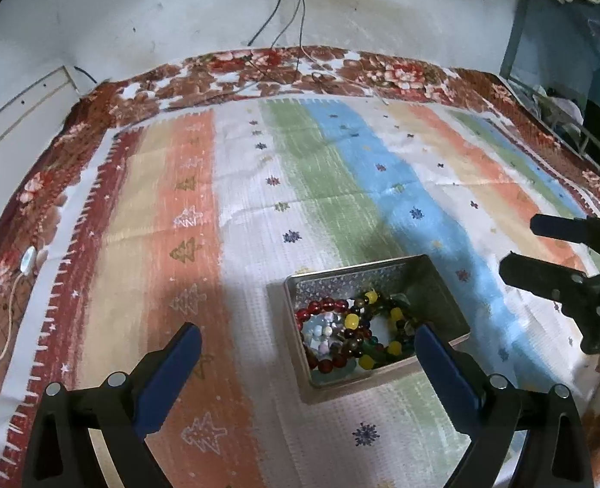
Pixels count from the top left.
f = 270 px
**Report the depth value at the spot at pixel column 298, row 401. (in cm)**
About 19.8 cm.

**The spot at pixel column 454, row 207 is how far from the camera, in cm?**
Estimated at 38.1 cm.

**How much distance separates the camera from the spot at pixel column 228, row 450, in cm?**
I'd say 16.0 cm.

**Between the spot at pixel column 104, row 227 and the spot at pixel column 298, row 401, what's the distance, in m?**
roughly 0.363 m

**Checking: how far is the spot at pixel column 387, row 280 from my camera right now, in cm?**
Looks like 25.0 cm.

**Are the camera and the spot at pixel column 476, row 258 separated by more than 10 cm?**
yes

